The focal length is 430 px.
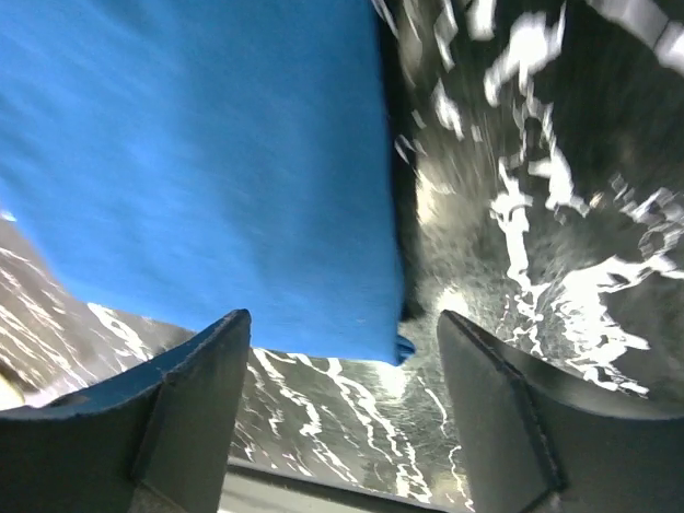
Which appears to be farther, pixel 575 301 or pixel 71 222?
pixel 71 222

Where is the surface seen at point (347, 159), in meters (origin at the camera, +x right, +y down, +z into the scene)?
(0.002, -0.031, 0.136)

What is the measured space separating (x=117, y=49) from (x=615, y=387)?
0.219 metres

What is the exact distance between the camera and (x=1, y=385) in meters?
0.540

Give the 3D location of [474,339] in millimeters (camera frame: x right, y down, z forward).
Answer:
(35, 22, 112)

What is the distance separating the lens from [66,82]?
15.4 cm

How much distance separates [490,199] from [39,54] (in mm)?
162

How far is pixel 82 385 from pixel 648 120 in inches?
20.31

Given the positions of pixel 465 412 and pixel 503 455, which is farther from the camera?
pixel 465 412

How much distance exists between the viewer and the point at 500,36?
0.356ft

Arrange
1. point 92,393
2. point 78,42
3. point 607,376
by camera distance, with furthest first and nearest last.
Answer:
1. point 607,376
2. point 78,42
3. point 92,393

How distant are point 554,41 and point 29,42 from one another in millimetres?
166

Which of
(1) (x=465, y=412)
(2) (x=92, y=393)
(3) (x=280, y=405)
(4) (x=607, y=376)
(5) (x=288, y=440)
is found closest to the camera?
(2) (x=92, y=393)

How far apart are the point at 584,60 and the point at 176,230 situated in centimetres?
15.7

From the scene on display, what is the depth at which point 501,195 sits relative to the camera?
13.5 centimetres

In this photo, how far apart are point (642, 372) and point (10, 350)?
0.572 m

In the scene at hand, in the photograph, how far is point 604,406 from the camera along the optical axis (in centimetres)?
6.5

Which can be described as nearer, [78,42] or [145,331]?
[78,42]

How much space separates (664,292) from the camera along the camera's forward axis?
0.441 feet

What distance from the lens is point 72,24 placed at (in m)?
0.137

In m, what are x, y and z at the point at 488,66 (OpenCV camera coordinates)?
(0.039, -0.051, 0.114)

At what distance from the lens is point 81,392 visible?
0.264 ft

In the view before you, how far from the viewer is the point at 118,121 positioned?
157mm
